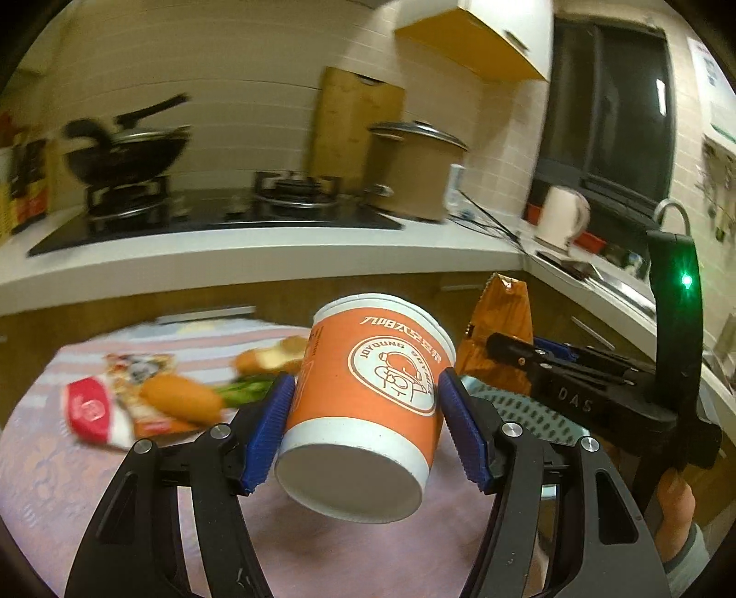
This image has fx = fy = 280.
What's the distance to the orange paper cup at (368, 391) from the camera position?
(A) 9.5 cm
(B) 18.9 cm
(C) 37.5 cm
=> A
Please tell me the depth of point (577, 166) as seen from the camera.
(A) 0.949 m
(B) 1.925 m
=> A
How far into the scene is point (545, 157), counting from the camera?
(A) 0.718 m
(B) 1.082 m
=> B
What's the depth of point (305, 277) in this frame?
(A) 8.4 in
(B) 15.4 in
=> B
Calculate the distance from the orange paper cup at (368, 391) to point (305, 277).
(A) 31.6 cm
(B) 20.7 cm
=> A
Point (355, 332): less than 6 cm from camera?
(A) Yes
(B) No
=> B
